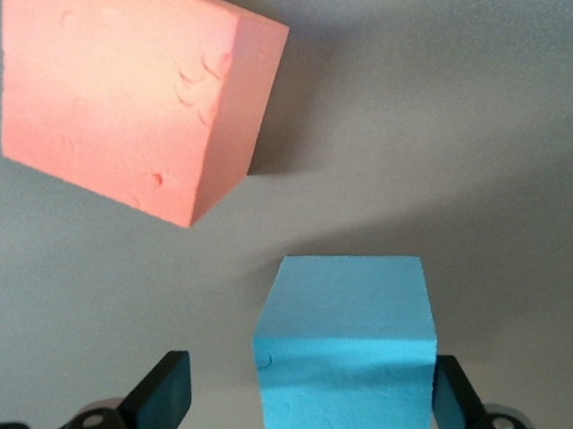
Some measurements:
The arm's lateral step to align the jaws with the light blue block at (346, 340) is 1.3 centimetres to the right.
Pointing the fingers straight at the red block at (139, 76) calls for a shift of 4.2 centimetres to the left and 10.4 centimetres up.
For the fingers to point right at the light blue block at (346, 340), the wrist-cam view says move up.
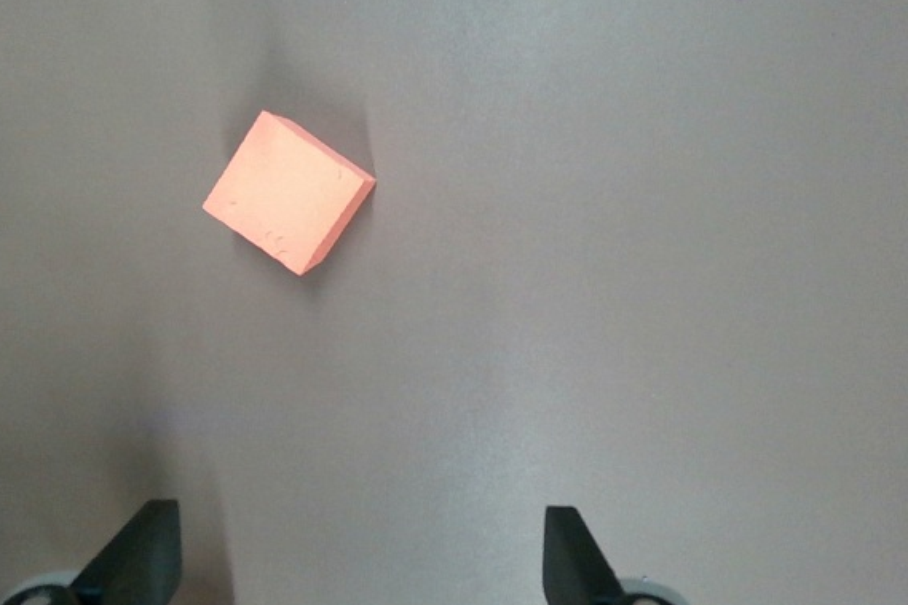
The arm's lateral step to align the jaws with the orange block at (289, 192) is 4.7 centimetres to the left.
For the fingers to point right at the orange block at (289, 192), the wrist-cam view says move up.
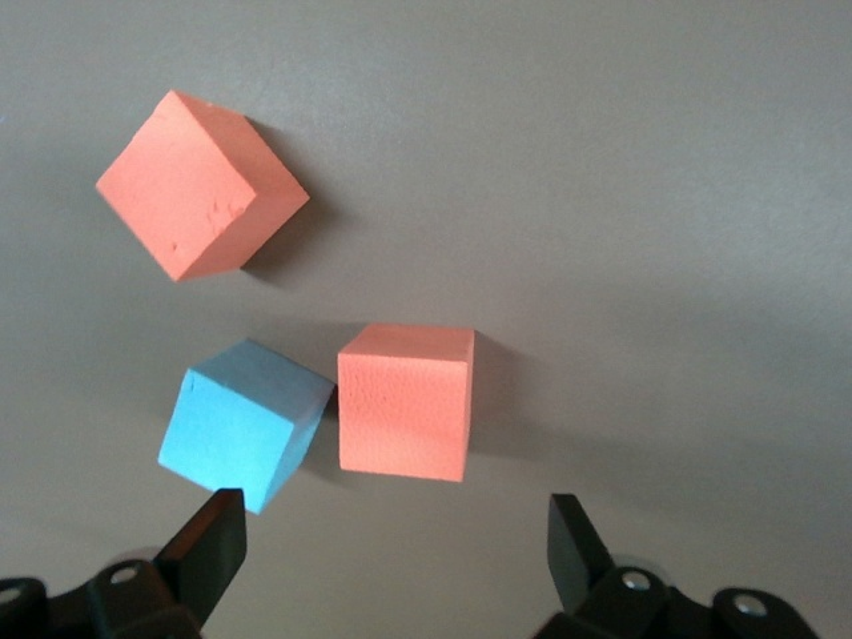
The arm's lateral step to align the jaws with the light blue block is 7.9 centimetres to the left.
For the fingers to point right at the matte orange foam cube at (196, 185), the wrist-cam view says move up.
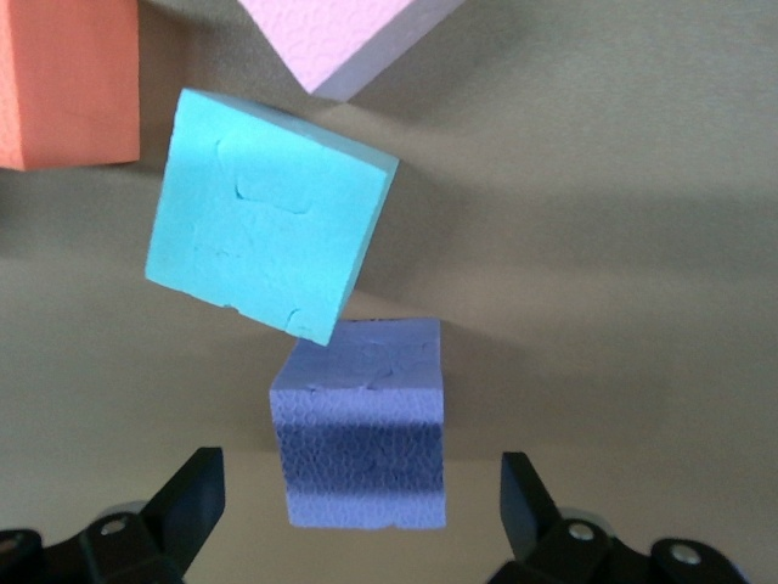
The arm's lateral step to align the jaws with the purple block at (355, 402) is 0.2 centimetres to the left.
For the fingers to point right at the pink block at (336, 43), the wrist-cam view says move up.
